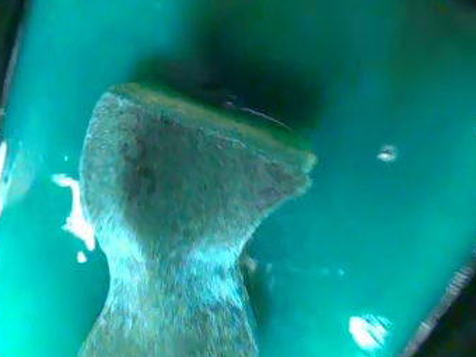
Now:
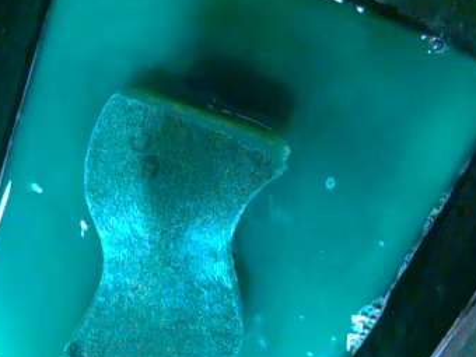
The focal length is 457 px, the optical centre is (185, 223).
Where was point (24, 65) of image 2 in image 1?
[4, 52]
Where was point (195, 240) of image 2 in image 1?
[199, 259]
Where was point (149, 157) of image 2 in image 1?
[144, 169]
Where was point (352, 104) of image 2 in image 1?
[396, 99]
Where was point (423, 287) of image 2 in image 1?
[473, 319]
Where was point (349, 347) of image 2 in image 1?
out of view
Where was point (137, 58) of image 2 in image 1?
[137, 43]
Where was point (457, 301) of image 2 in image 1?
out of view
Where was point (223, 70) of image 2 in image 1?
[239, 58]
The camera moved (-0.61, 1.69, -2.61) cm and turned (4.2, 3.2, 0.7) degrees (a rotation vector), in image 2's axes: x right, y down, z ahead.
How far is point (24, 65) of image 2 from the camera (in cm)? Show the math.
Match in image 1: (4, 52)
Lens distortion: small
Without the rotation = (4, 52) rotated by (-4.2, -3.2, -0.7) degrees = (-23, 88)
Parallax in x = -23 - 24 = -47 px
Pixels from centre = -23 - 185 = -208 px
Depth = (focal length * move right - pixels from centre * move ahead) / parallax = (457 * (-0.61) - (-208) * (-2.61)) / (-47) = (-278.77 - 542.88) / (-47) = -821.65 / (-47) = 17.5 cm
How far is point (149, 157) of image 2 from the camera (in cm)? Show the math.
Match in image 1: (144, 169)
Lens distortion: small
Without the rotation = (144, 169) rotated by (-4.2, -3.2, -0.7) degrees = (118, 203)
Parallax in y = 203 - 157 = 46 px
Pixels from centre = 203 - 223 = -20 px
Depth = (focal length * move down - pixels from centre * move ahead) / parallax = (457 * 1.69 - (-20) * (-2.61)) / 46 = (772.33 - 52.2) / 46 = 720.13 / 46 = 15.7 cm
